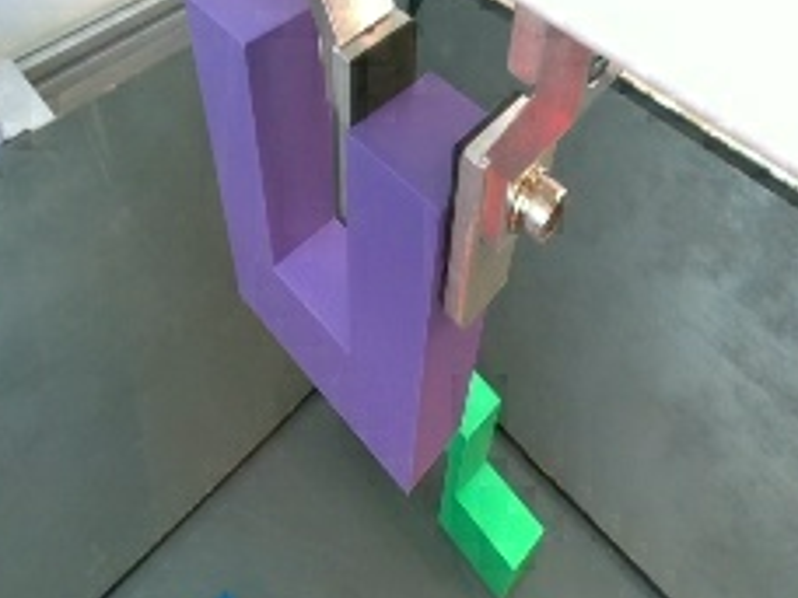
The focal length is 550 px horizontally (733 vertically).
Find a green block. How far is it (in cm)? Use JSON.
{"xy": [488, 522], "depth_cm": 34.5}
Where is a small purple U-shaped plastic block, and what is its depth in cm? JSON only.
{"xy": [355, 305], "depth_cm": 17.4}
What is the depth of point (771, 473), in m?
0.299
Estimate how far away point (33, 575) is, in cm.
33.3
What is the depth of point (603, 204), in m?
0.333
